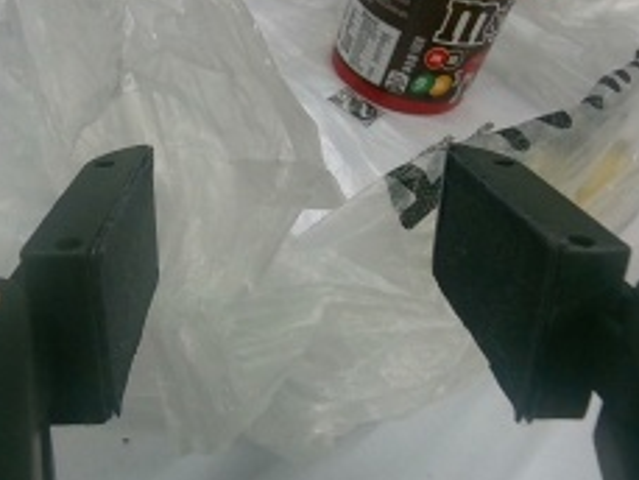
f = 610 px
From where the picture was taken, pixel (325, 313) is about 12.7 cm away.
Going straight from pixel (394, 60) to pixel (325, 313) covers 15.2 cm.
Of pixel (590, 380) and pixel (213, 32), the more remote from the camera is pixel (213, 32).
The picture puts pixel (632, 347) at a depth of 7.5 cm.
